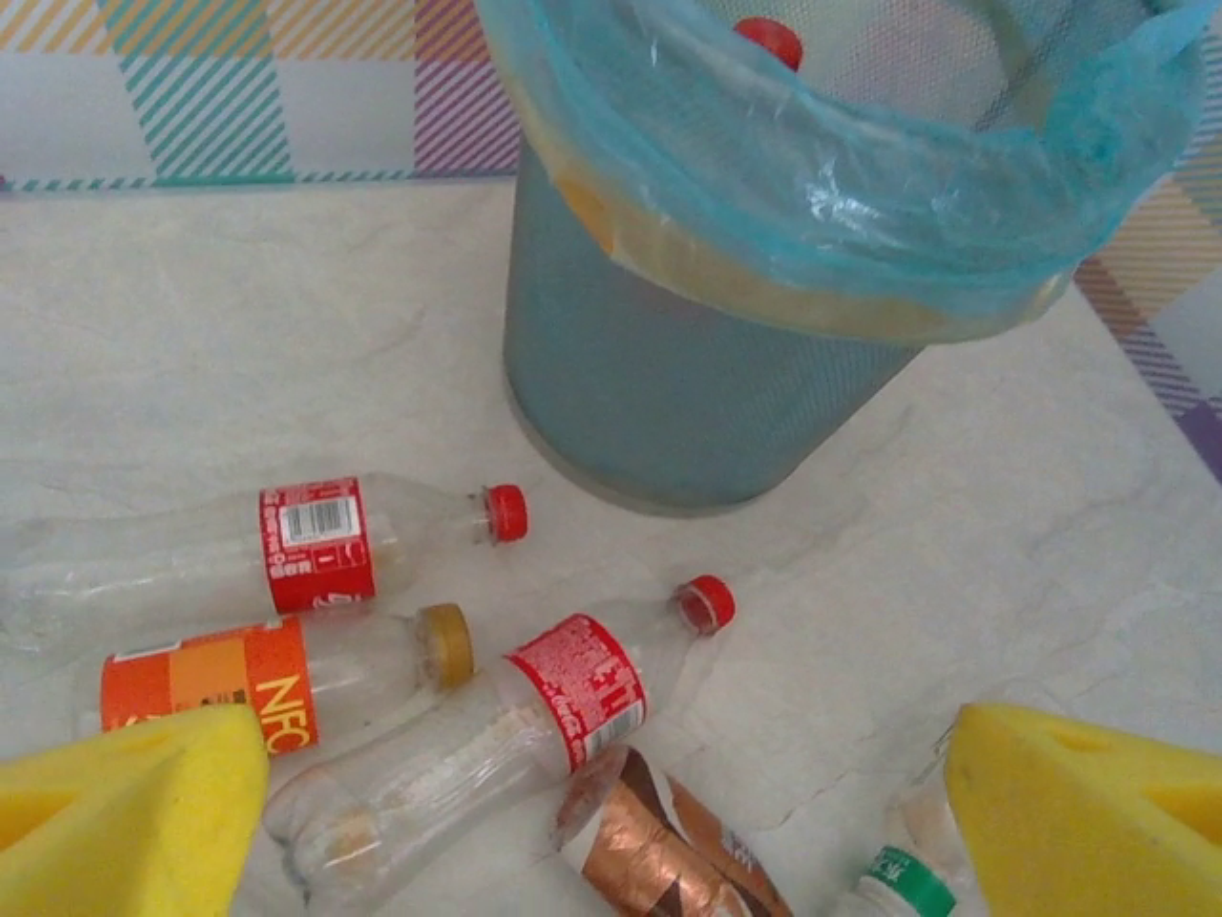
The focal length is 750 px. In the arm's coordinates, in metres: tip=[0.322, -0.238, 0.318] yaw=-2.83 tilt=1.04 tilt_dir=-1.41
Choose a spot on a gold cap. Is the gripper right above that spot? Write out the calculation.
Gold cap: at (449, 646)
Going straight down, the gripper lands at: (445, 887)
Offset right in the picture ≈ -0.010 m
Offset up in the picture ≈ 0.096 m
Picture right, in the arm's axes = (cos(yaw), sin(yaw)) = (cos(-2.83), sin(-2.83)) = (-0.952, -0.307)
Picture up, in the arm's axes = (-sin(yaw), cos(yaw)) = (0.307, -0.952)
Move = offset right * picture right + offset up * picture up = -0.010 * (-0.952, -0.307) + 0.096 * (0.307, -0.952) = (0.039, -0.088) m
New position = tip + move = (0.322, -0.238) + (0.039, -0.088) = (0.361, -0.326) m
Distance to move = sqrt(0.039^2 + (-0.088)^2) = 0.096 m
Lined up (within 0.02 m)? 0.096 >= 0.02, so no
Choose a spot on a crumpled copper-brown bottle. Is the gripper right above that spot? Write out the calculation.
Crumpled copper-brown bottle: at (650, 849)
Going straight down, the gripper lands at: (445, 887)
Offset right in the picture ≈ 0.078 m
Offset up in the picture ≈ 0.011 m
Picture right, in the arm's axes = (cos(yaw), sin(yaw)) = (cos(-2.83), sin(-2.83)) = (-0.952, -0.307)
Picture up, in the arm's axes = (-sin(yaw), cos(yaw)) = (0.307, -0.952)
Move = offset right * picture right + offset up * picture up = 0.078 * (-0.952, -0.307) + 0.011 * (0.307, -0.952) = (-0.071, -0.034) m
New position = tip + move = (0.322, -0.238) + (-0.071, -0.034) = (0.251, -0.272) m
Distance to move = sqrt((-0.071)^2 + (-0.034)^2) = 0.079 m
Lined up (within 0.02 m)? 0.079 >= 0.02, so no
